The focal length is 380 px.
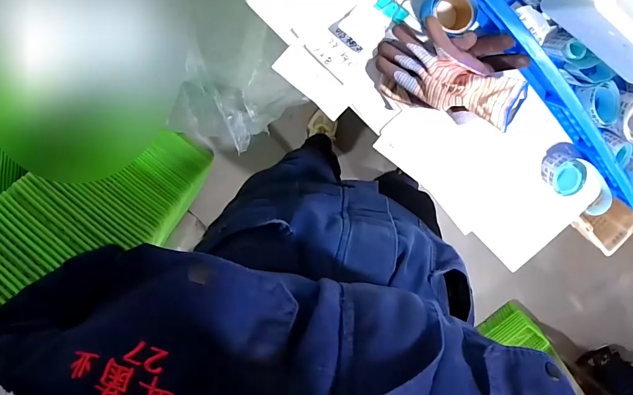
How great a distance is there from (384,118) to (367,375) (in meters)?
0.371

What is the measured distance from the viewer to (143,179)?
0.910 metres

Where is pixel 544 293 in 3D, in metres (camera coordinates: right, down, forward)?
(1.034, 0.455, 1.500)

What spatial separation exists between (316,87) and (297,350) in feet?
1.191

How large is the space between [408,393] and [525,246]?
498mm

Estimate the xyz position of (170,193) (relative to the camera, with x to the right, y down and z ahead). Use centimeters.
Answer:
(-38.9, -1.4, 94.9)

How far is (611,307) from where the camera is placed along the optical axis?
149.3cm

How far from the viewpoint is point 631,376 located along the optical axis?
1.415 metres

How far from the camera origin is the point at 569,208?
20.42 inches

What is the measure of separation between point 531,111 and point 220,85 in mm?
681

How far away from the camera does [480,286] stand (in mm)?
1497

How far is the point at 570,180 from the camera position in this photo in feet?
1.538

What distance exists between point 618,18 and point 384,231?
329 millimetres

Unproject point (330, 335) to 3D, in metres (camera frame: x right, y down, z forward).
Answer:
(0.004, 0.069, 0.186)

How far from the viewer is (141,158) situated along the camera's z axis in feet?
3.172

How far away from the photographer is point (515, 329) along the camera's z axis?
4.675ft

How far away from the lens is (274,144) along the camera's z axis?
1282 mm
